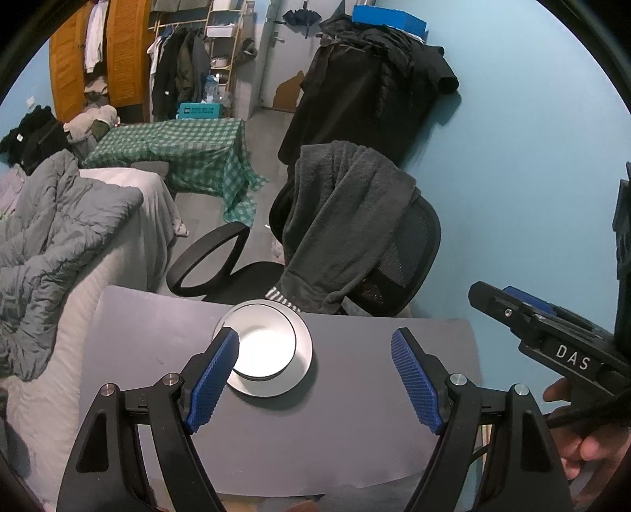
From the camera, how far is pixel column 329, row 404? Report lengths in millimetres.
391 mm
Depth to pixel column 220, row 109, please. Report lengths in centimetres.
146.4 cm
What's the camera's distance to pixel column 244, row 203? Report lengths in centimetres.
147.1 cm
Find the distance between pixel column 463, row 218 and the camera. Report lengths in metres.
0.636 m
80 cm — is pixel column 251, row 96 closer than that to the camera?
no
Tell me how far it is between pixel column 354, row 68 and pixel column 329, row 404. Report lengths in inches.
38.1 in
